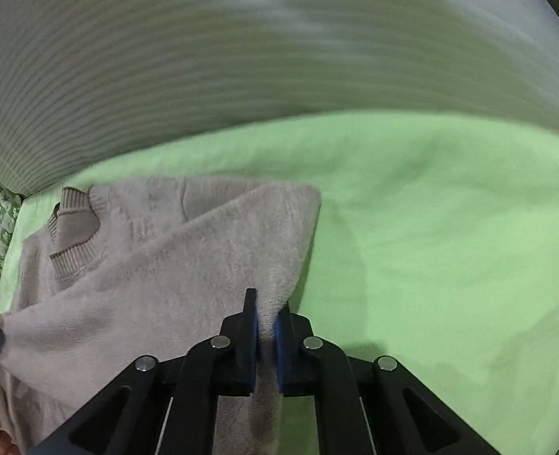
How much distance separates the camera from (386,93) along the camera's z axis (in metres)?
0.14

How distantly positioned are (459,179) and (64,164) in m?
0.43

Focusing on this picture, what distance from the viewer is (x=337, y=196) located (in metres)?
0.16

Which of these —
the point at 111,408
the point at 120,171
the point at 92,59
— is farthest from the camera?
the point at 120,171

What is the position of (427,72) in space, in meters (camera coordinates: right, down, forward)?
(0.107, -0.110, 0.124)

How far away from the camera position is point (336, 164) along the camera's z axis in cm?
16.1

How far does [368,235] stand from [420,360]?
3.36 inches

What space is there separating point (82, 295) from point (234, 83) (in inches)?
8.99

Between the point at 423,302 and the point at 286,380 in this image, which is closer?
the point at 286,380

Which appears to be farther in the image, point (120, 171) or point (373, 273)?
point (120, 171)

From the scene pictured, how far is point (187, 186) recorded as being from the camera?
177 mm

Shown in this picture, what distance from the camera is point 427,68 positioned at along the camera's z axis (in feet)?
0.40

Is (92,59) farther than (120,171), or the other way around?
(120,171)

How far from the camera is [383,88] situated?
14.3 cm

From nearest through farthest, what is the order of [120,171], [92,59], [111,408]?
[111,408], [92,59], [120,171]

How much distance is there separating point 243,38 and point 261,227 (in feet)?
0.41

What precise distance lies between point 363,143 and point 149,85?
0.552 ft

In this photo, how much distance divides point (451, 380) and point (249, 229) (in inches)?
6.26

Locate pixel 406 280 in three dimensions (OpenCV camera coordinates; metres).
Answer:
(0.077, 0.031, 0.131)

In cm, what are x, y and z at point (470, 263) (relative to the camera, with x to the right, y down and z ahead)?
(12.3, 2.2, 12.0)

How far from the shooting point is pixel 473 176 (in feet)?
0.43

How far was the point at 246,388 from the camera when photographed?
64mm

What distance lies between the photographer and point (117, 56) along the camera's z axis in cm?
12.0
